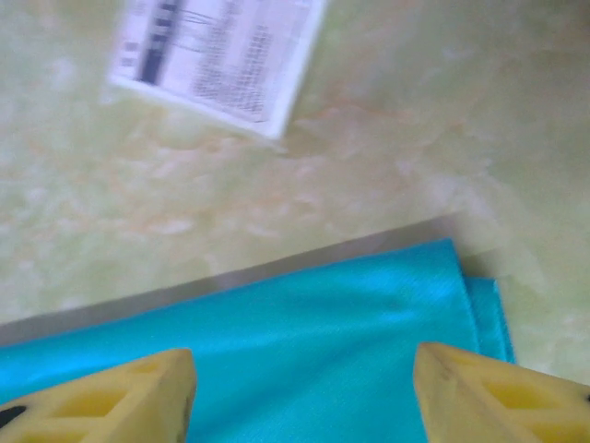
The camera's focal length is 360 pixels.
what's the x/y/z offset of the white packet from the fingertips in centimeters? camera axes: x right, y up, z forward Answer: -3.6, 11.0, 6.7
